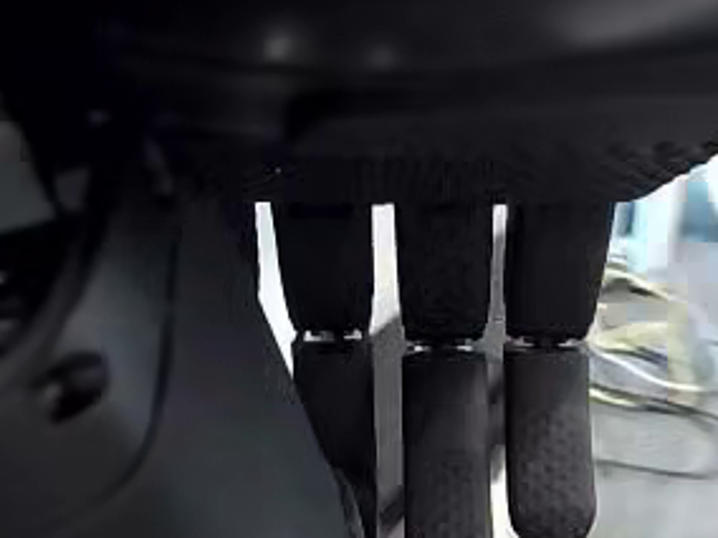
Compare the depth of pixel (x=567, y=529) and pixel (x=701, y=119); which is closer to the camera? Format: JSON

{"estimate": "pixel (x=701, y=119)"}

how much farther is pixel (x=468, y=311) compared to pixel (x=150, y=397)
Give it in centimeters. Format: JSON

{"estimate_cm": 7.5}

is the camera less than 30cm away from pixel (x=466, y=248)
Format: JSON

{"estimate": true}

Please report the distance between the lens and pixel (x=413, y=511). Give it in centimeters. Format: JSON

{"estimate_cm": 12.1}

What's the camera's distance to pixel (x=693, y=415) in centimeters? Format: JSON

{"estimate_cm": 98.8}

Checking: how far is pixel (x=701, y=119) from pixel (x=413, y=511) in centimeters? Format: JSON

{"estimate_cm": 8.2}

